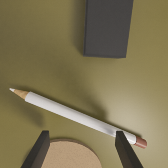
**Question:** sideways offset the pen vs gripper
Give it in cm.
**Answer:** 0.5 cm to the left

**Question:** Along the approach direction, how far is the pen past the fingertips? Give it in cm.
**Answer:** approx. 0.6 cm

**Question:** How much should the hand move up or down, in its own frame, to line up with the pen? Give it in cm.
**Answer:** 1.8 cm up

